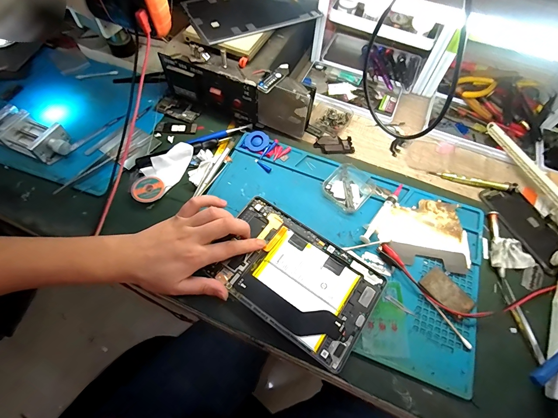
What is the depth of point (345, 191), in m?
0.413
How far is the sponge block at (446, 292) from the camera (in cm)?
35.8
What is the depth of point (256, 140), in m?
0.454
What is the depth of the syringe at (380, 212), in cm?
40.3
